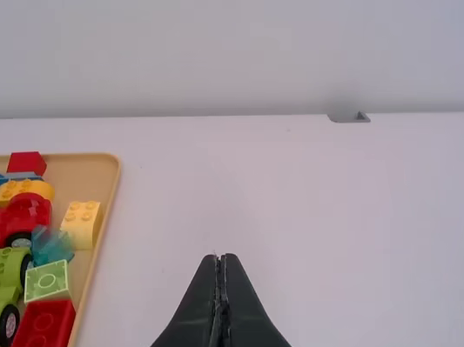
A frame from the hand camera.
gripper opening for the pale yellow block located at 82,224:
4 centimeters
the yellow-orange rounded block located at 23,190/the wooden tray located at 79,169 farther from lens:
the wooden tray
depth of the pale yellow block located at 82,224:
33 centimeters
